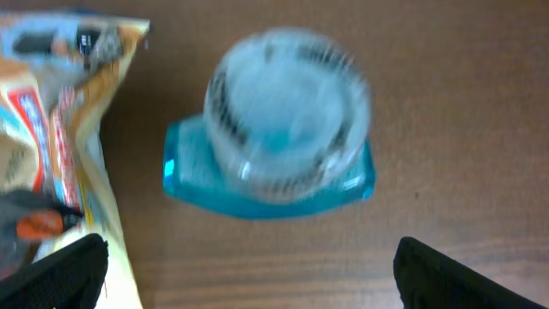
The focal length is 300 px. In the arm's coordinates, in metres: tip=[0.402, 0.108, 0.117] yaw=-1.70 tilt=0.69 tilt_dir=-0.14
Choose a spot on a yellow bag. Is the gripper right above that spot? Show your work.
Yellow bag: at (57, 114)
Going straight down, the gripper lands at: (249, 235)
Error right in the image ≈ -0.101 m
Error up in the image ≈ 0.065 m
Image right, in the arm's axes = (cos(yaw), sin(yaw)) = (cos(-1.70), sin(-1.70)) = (-0.129, -0.992)
Image up, in the arm's axes = (-sin(yaw), cos(yaw)) = (0.992, -0.129)
Move = error right · image right + error up · image up = -0.101 · (-0.129, -0.992) + 0.065 · (0.992, -0.129) = (0.078, 0.092) m
New position = tip + move = (0.402, 0.108) + (0.078, 0.092) = (0.480, 0.200) m
Distance to move = √(0.078² + 0.092²) = 0.121 m
Lined up (within 0.02 m)? 0.121 ≥ 0.02, so no
